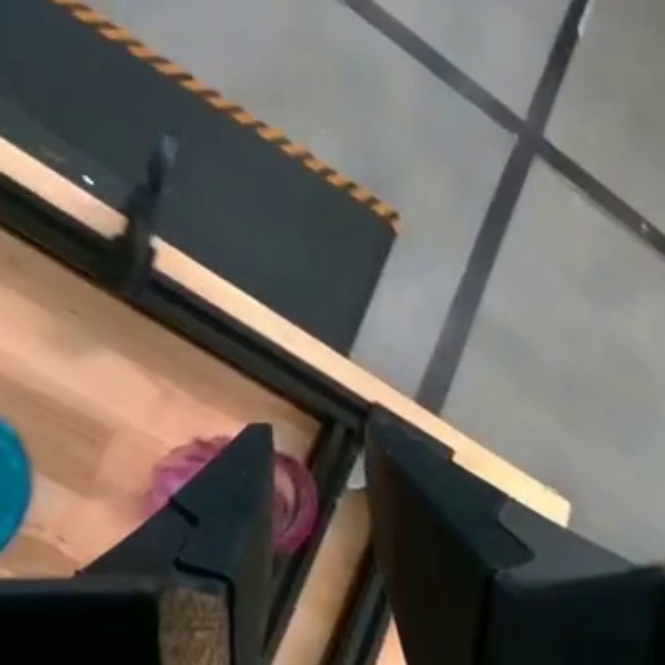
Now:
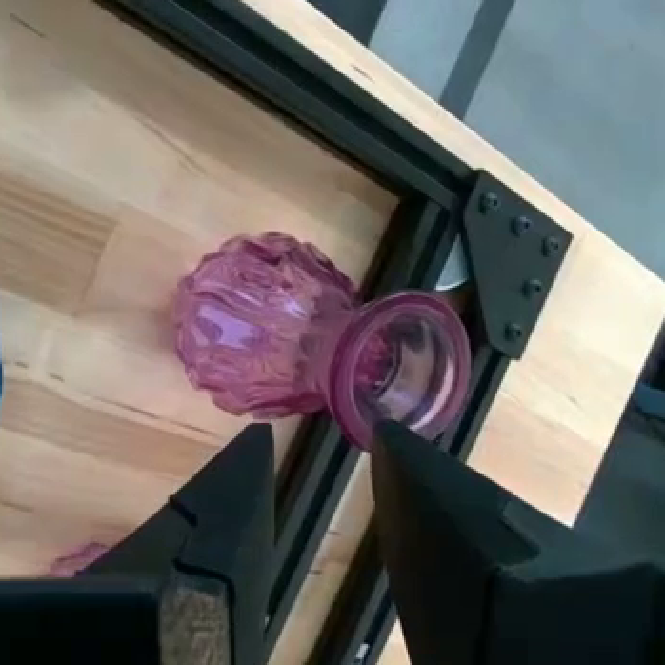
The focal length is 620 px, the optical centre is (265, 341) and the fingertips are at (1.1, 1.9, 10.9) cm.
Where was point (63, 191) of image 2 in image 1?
[85, 410]
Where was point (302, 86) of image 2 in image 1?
[247, 349]
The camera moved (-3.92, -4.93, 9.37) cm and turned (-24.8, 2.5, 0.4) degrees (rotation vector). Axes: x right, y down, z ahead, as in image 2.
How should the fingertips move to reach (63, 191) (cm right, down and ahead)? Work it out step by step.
In image 1: (85, 410)
Lens distortion: small
With the camera's turn undone = (85, 410) rotated by (24.8, -2.5, -0.4) degrees = (45, 135)
Parallax in y = 135 - 191 = -56 px
Pixels from centre = 135 - 341 = -206 px
Depth = (focal length * move down - pixels from centre * move ahead) / parallax = (620 * (-4.93) - (-206) * 9.37) / (-56) = (-3056.6 - (-1930.22)) / (-56) = -1126.38 / (-56) = 20.1 cm
Right of the camera = (x - centre x) * depth / focal length = (63 - 265) * 20.1 / 620 = -6.5 cm
Down from the camera = (y - centre y) * depth / focal length = (191 - 341) * 20.1 / 620 = -4.9 cm
From the fingertips = (right, down, depth) - fingertips = (-6.5, -4.9, 20.1) - (1.1, 1.9, 10.9) = (-7.6, -6.8, 9.2) cm
Is that point where the fingertips would close? no
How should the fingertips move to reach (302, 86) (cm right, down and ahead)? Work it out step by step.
In image 1: (247, 349)
Lens distortion: small
With the camera's turn undone = (247, 349) rotated by (24.8, -2.5, -0.4) degrees = (215, 64)
Parallax in x = 215 - 302 = -87 px
Pixels from centre = 215 - 265 = -50 px
Depth = (focal length * move right - pixels from centre * move ahead) / parallax = (620 * (-3.92) - (-50) * 9.37) / (-87) = (-2430.4 - (-468.5)) / (-87) = -1961.9 / (-87) = 22.6 cm
Right of the camera = (x - centre x) * depth / focal length = (302 - 265) * 22.6 / 620 = 1.3 cm
Down from the camera = (y - centre y) * depth / focal length = (86 - 341) * 22.6 / 620 = -9.3 cm
From the fingertips = (right, down, depth) - fingertips = (1.3, -9.3, 22.6) - (1.1, 1.9, 10.9) = (0.2, -11.2, 11.7) cm
Is that point where the fingertips would close? no
